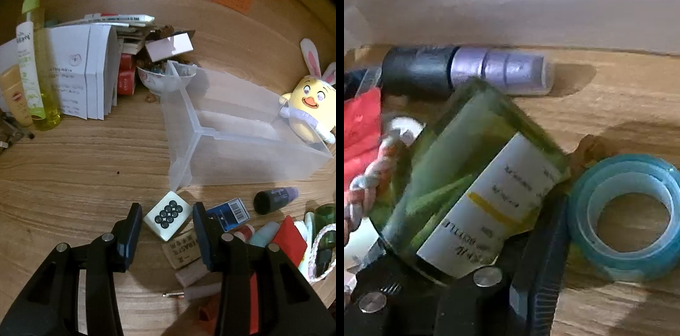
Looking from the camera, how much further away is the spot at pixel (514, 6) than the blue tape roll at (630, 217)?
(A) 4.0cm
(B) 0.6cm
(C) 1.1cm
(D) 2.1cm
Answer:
(A)
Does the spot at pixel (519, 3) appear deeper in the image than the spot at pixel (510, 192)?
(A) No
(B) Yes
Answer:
(B)
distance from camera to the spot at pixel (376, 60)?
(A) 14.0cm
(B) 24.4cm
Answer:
(B)
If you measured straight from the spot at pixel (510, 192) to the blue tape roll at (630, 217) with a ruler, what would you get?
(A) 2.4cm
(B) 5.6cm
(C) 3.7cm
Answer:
(B)
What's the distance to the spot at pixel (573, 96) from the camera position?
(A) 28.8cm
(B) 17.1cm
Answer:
(B)
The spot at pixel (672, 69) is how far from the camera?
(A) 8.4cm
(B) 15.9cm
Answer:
(B)
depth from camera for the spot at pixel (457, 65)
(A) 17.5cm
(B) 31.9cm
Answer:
(A)
